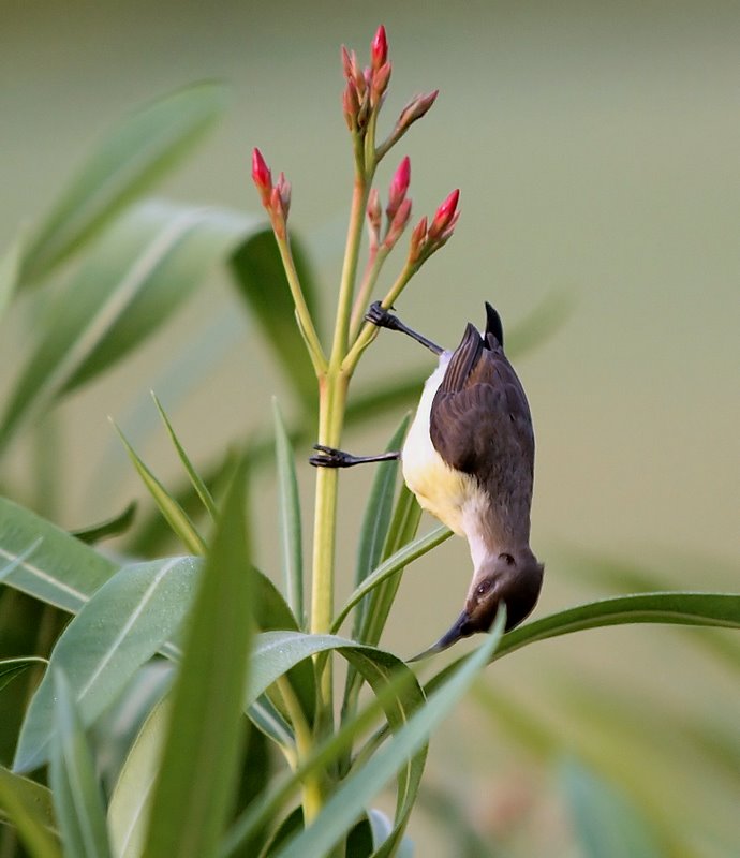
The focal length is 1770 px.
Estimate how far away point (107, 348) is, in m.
0.458
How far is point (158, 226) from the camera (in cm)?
48.1
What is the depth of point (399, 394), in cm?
45.7
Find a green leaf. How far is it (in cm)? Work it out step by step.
Position in the image: (290, 518)
Endpoints: (275, 400), (300, 623)
Size in the image = √((300 − 275)² + (623 − 400)²) = 224 px
Physical size ≈ 4.7 cm
Depth = focal length × physical size ÷ size in the image = 1770 × 4.7 ÷ 224 = 37.1 cm
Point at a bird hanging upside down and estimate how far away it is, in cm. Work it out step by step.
Position in the image: (471, 469)
Endpoints: (378, 301), (506, 630)
Size in the image = √((506 − 378)² + (630 − 301)²) = 353 px
Physical size ≈ 9.6 cm
Depth = focal length × physical size ÷ size in the image = 1770 × 9.6 ÷ 353 = 48.1 cm
